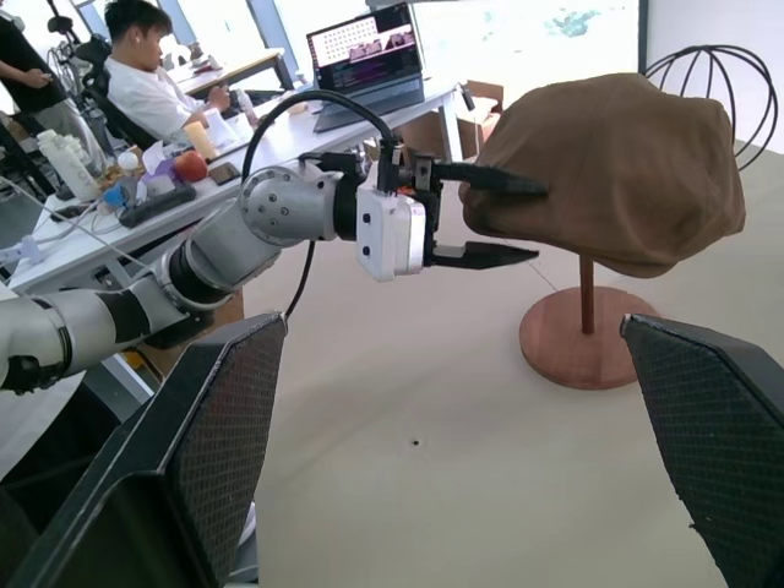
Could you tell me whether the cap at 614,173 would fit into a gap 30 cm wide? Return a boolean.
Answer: true
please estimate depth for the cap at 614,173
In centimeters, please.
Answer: 32.3 cm
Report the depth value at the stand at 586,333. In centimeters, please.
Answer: 48.4 cm
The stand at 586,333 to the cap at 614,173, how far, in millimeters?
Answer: 207 mm
